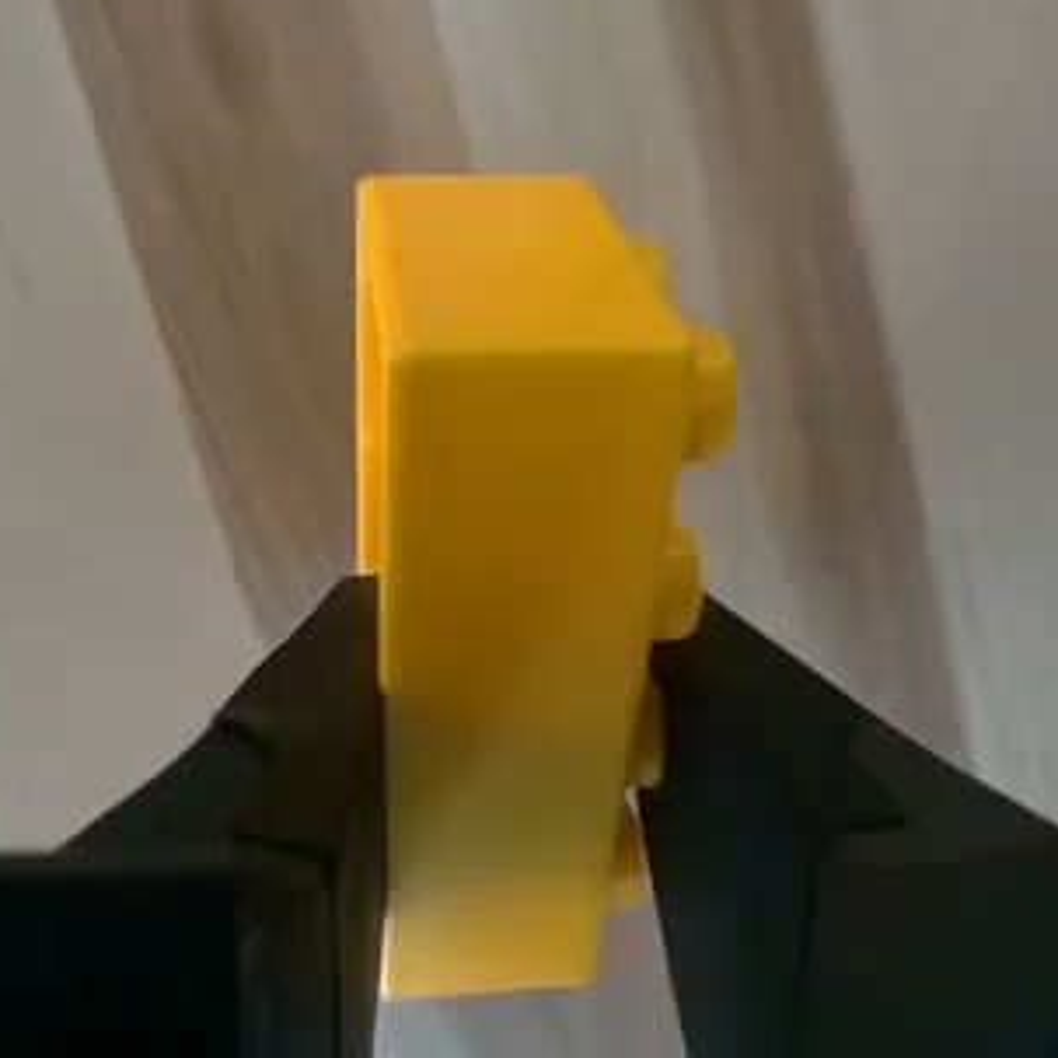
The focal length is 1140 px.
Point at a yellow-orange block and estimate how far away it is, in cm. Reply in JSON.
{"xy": [546, 392], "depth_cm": 7.1}
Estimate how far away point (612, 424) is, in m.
0.07
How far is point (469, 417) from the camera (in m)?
0.07
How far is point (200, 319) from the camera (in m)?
0.14
